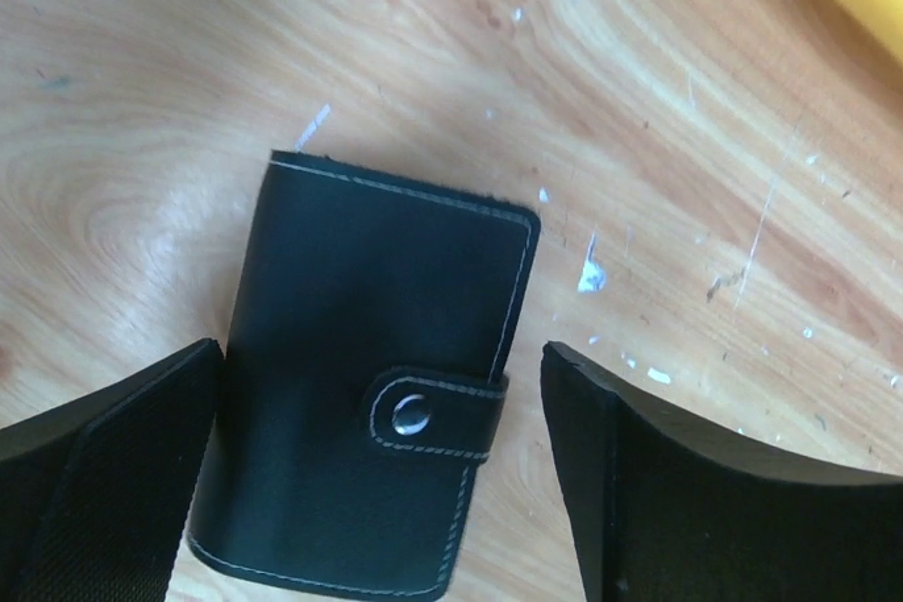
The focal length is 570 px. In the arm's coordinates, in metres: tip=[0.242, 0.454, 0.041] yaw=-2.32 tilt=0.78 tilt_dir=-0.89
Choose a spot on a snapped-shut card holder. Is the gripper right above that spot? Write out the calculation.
Snapped-shut card holder: at (378, 312)
Spot straight below the gripper: (381, 356)
Gap right in the image ≈ -0.002 m
Gap up in the image ≈ 0.014 m
Image right, in the arm's axes = (cos(yaw), sin(yaw)) = (cos(-2.32), sin(-2.32)) = (-0.681, -0.732)
Image up, in the arm's axes = (-sin(yaw), cos(yaw)) = (0.732, -0.681)
Move = gap right * image right + gap up * image up = -0.002 * (-0.681, -0.732) + 0.014 * (0.732, -0.681) = (0.012, -0.008) m
New position = tip + move = (0.242, 0.454) + (0.012, -0.008) = (0.254, 0.446) m
Length of the move = sqrt(0.012^2 + (-0.008)^2) = 0.014 m
Lined up (within 0.02 m)? 0.014 < 0.02, so yes
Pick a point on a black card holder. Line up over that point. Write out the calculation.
Black card holder: at (385, 273)
Spot straight below the gripper: (381, 356)
Gap right in the image ≈ 0.000 m
Gap up in the image ≈ 0.023 m
Image right, in the arm's axes = (cos(yaw), sin(yaw)) = (cos(-2.32), sin(-2.32)) = (-0.681, -0.732)
Image up, in the arm's axes = (-sin(yaw), cos(yaw)) = (0.732, -0.681)
Move = gap right * image right + gap up * image up = 0.000 * (-0.681, -0.732) + 0.023 * (0.732, -0.681) = (0.017, -0.016) m
New position = tip + move = (0.242, 0.454) + (0.017, -0.016) = (0.259, 0.438) m
Length of the move = sqrt(0.017^2 + (-0.016)^2) = 0.023 m
Lined up before the move (within 0.02 m)? 0.023 >= 0.02, so no
